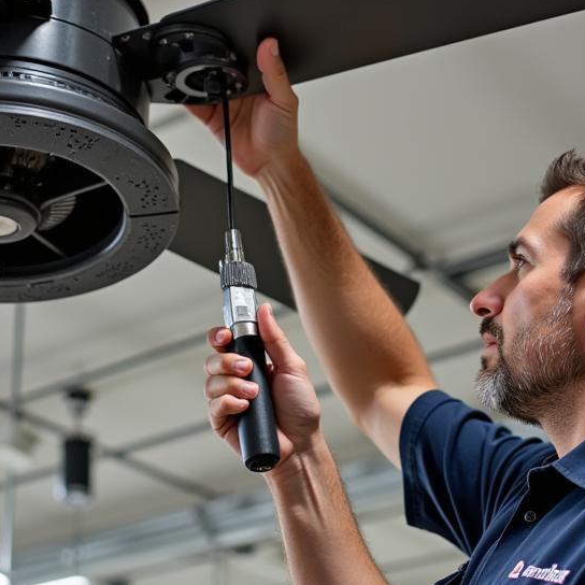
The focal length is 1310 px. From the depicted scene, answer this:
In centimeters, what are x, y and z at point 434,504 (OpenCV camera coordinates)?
(19, 29, 177)

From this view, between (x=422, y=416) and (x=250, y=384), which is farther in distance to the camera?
(x=422, y=416)

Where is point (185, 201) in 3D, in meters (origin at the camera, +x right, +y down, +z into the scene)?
(-0.14, -0.12, 1.76)

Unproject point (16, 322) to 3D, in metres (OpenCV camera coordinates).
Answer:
(-1.04, 0.11, 4.92)

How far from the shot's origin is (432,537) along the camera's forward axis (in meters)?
7.05

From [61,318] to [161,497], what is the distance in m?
2.07

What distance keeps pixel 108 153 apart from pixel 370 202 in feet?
9.30

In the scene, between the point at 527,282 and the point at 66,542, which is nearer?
the point at 527,282

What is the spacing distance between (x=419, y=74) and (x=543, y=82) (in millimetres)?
355

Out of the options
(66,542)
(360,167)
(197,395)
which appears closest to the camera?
(360,167)

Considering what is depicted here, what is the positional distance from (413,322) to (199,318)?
81 cm

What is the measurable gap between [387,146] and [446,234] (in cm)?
58

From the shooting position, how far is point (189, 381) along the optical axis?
215 inches

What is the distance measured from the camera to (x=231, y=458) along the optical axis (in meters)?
6.22

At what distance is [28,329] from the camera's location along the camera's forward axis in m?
5.00

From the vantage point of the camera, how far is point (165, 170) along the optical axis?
1.55m

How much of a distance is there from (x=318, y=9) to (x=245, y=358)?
0.40 meters

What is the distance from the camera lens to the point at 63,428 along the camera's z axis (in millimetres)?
5880

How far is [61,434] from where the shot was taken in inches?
234

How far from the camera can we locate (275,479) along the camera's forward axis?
1.60m

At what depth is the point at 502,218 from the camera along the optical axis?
14.3 ft

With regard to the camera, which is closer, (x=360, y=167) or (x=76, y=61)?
(x=76, y=61)

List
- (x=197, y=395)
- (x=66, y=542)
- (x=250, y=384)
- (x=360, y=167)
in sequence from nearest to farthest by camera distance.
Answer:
(x=250, y=384) → (x=360, y=167) → (x=197, y=395) → (x=66, y=542)
